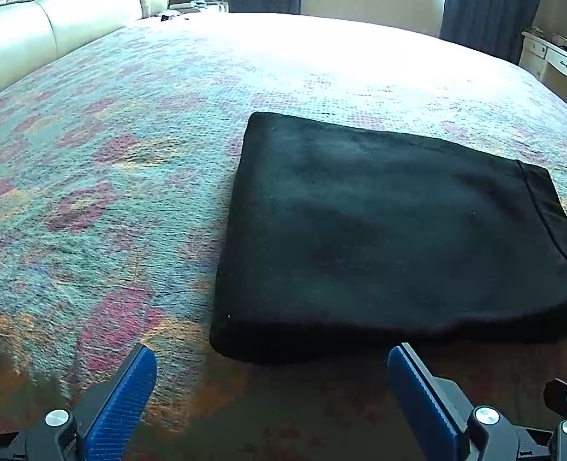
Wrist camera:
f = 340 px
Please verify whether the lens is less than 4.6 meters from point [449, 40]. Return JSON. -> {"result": true}
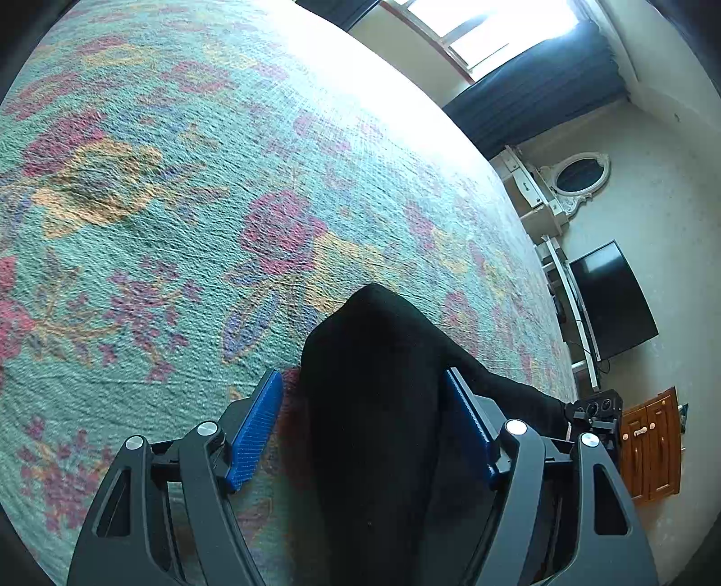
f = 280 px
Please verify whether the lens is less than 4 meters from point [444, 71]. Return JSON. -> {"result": true}
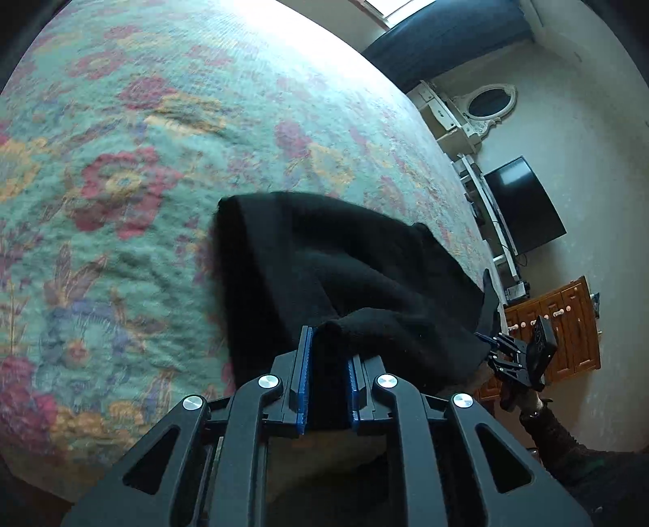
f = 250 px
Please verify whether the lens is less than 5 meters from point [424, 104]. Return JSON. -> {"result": true}
